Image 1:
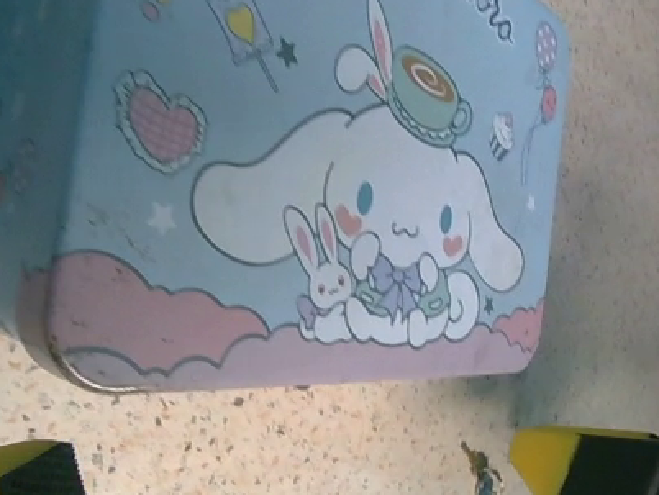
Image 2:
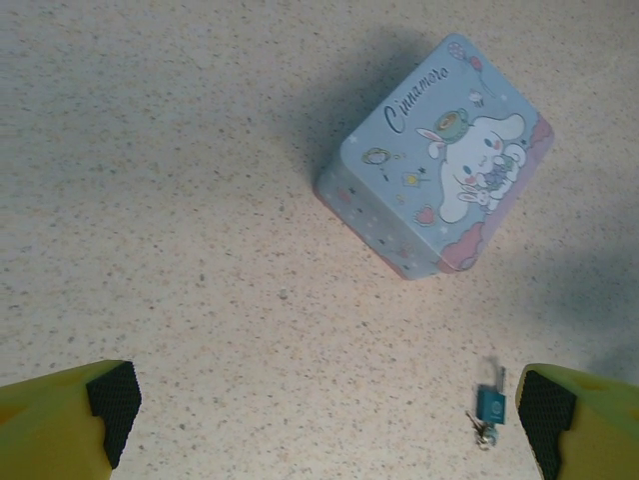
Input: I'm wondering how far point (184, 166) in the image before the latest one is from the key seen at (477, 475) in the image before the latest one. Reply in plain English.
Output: 279 millimetres
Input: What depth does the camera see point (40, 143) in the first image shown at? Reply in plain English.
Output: The depth is 121 millimetres.
